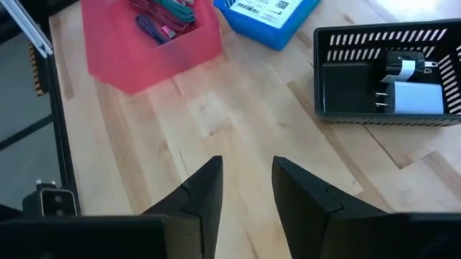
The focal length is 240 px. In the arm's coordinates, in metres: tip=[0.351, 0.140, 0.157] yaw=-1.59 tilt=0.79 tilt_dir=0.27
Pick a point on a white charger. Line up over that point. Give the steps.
White charger: at (417, 97)
Spot straight below the gripper: (280, 200)
Error right in the image ≈ 0.148 m
Error up in the image ≈ 0.097 m
Image right, in the arm's axes = (cos(yaw), sin(yaw)) = (cos(-1.59), sin(-1.59)) = (-0.019, -1.000)
Image up, in the arm's axes = (-sin(yaw), cos(yaw)) = (1.000, -0.019)
Move = error right × image right + error up × image up = 0.148 × (-0.019, -1.000) + 0.097 × (1.000, -0.019) = (0.094, -0.150) m
Target = tip + move = (0.351, 0.140) + (0.094, -0.150) = (0.445, -0.010) m
Length of the move = √(0.094² + (-0.150)²) = 0.177 m
Lined up to begin with (within 0.02 m)? 0.177 ≥ 0.02, so no
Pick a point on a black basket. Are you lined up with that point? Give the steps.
Black basket: at (390, 39)
Spot straight below the gripper: (280, 200)
Error right in the image ≈ 0.136 m
Error up in the image ≈ 0.168 m
Image right, in the arm's axes = (cos(yaw), sin(yaw)) = (cos(-1.59), sin(-1.59)) = (-0.019, -1.000)
Image up, in the arm's axes = (-sin(yaw), cos(yaw)) = (1.000, -0.019)
Move = error right × image right + error up × image up = 0.136 × (-0.019, -1.000) + 0.168 × (1.000, -0.019) = (0.165, -0.139) m
Target = tip + move = (0.351, 0.140) + (0.165, -0.139) = (0.516, 0.001) m
Length of the move = √(0.165² + (-0.139)²) = 0.216 m
Lined up (within 0.02 m)? 0.216 ≥ 0.02, so no
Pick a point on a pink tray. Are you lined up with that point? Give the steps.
Pink tray: at (123, 50)
Spot straight below the gripper: (280, 200)
Error right in the image ≈ -0.247 m
Error up in the image ≈ 0.252 m
Image right, in the arm's axes = (cos(yaw), sin(yaw)) = (cos(-1.59), sin(-1.59)) = (-0.019, -1.000)
Image up, in the arm's axes = (-sin(yaw), cos(yaw)) = (1.000, -0.019)
Move = error right × image right + error up × image up = -0.247 × (-0.019, -1.000) + 0.252 × (1.000, -0.019) = (0.257, 0.242) m
Target = tip + move = (0.351, 0.140) + (0.257, 0.242) = (0.608, 0.382) m
Length of the move = √(0.257² + 0.242²) = 0.353 m
Lined up (within 0.02 m)? 0.353 ≥ 0.02, so no
